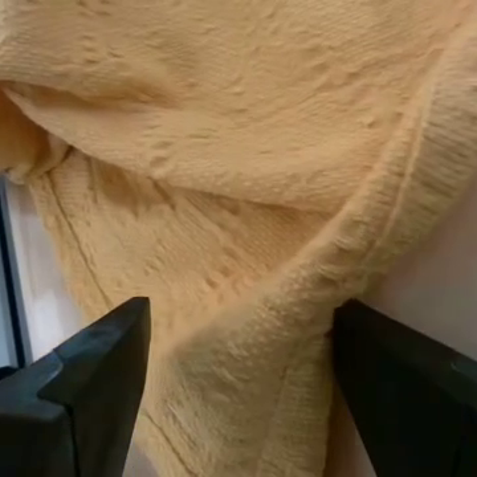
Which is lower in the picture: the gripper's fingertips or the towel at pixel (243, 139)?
the gripper's fingertips
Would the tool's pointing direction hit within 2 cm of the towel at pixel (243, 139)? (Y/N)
N
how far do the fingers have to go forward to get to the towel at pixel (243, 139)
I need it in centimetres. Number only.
2.8
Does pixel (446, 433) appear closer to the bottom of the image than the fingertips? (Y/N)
Y
